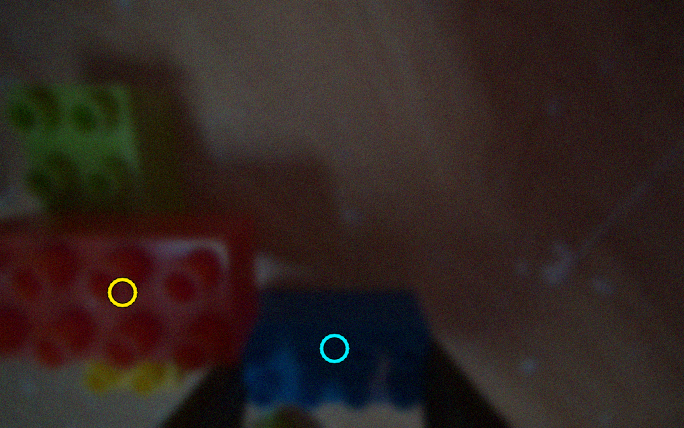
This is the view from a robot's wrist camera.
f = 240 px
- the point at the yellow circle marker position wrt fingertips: Left: 4.6 centimetres; up: 5.0 centimetres; back: 2.5 centimetres.
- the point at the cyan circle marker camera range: 7.9 centimetres.
